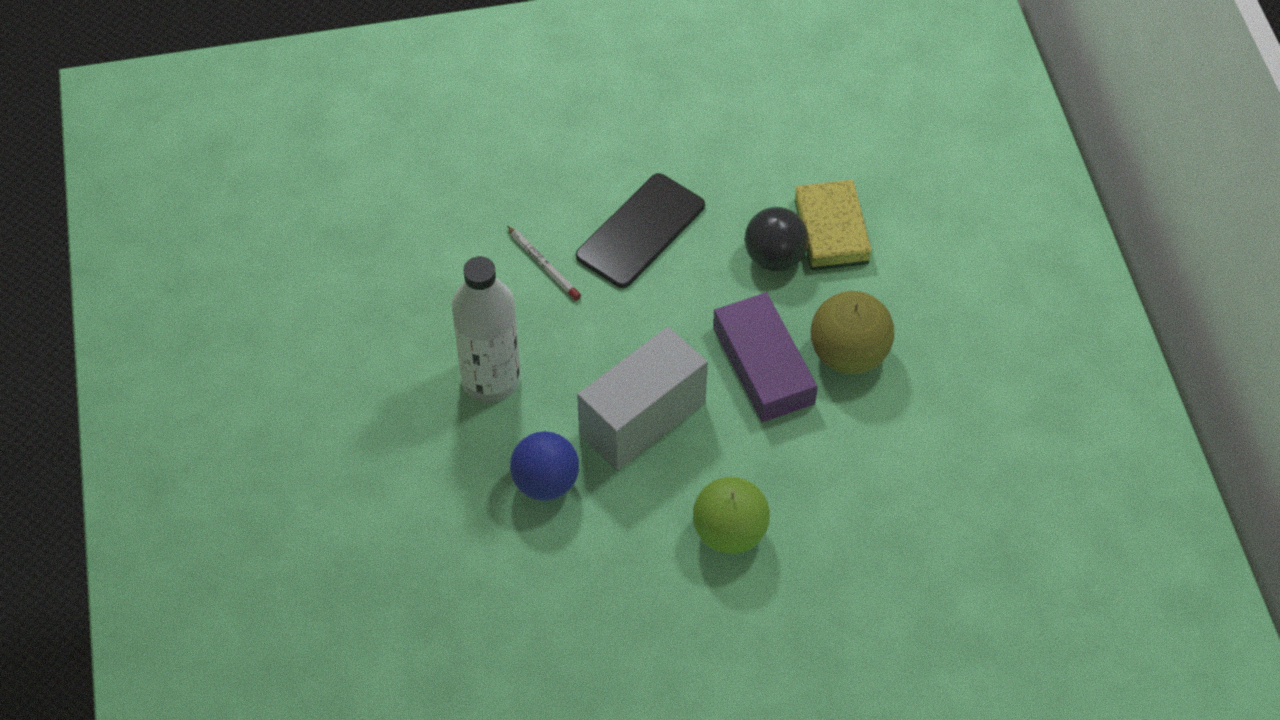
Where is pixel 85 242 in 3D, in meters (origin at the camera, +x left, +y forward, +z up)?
(0.583, 2.163, 0.124)

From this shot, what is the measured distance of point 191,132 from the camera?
224.7 cm

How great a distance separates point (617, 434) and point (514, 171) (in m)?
0.398

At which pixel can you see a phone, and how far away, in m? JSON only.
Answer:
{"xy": [640, 230], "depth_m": 2.162}

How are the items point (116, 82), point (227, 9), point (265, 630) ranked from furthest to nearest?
1. point (227, 9)
2. point (116, 82)
3. point (265, 630)

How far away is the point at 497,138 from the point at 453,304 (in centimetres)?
34.3

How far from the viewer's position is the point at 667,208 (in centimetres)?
217.8

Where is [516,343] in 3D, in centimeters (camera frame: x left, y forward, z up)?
(12.0, 200.6, 1.6)

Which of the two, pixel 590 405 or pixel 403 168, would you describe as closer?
pixel 590 405

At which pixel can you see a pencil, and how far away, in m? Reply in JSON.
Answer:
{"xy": [545, 264], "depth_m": 2.137}

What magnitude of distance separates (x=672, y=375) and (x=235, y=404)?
1.448 feet

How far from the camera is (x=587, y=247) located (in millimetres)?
2150

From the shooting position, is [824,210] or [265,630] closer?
[265,630]

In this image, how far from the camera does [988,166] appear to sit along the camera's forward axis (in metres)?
2.221

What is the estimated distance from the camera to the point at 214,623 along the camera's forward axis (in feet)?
6.287

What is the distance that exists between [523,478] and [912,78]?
0.686 meters

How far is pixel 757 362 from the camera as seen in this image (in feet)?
6.688

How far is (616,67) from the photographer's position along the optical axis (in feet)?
7.546

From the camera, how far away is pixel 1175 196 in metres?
2.115
